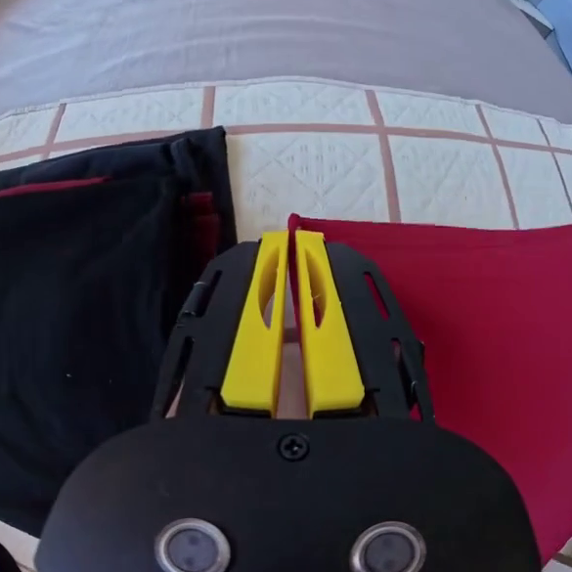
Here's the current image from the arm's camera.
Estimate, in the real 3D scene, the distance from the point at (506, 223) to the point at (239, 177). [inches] 15in
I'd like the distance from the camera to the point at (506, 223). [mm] 324mm
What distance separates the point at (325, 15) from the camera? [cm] 36cm
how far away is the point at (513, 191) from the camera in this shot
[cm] 34cm
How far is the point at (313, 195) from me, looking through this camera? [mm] 293mm
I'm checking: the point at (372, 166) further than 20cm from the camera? Yes
